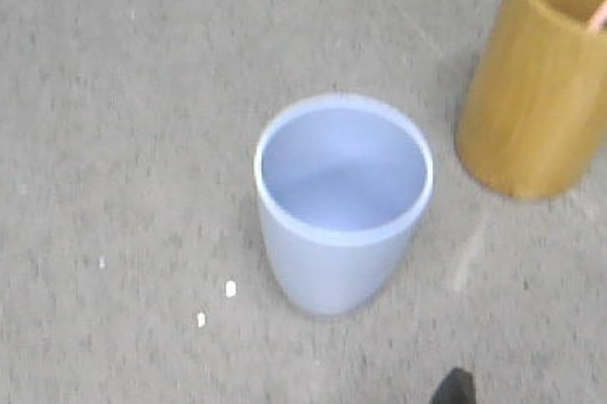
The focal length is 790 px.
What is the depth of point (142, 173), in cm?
46.4
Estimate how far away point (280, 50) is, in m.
0.513
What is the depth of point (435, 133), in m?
0.487
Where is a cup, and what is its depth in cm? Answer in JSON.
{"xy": [341, 160], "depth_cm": 38.6}
